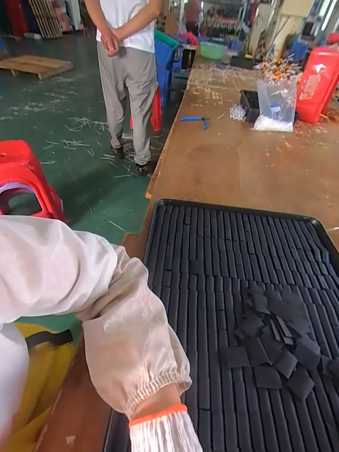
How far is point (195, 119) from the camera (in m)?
1.016
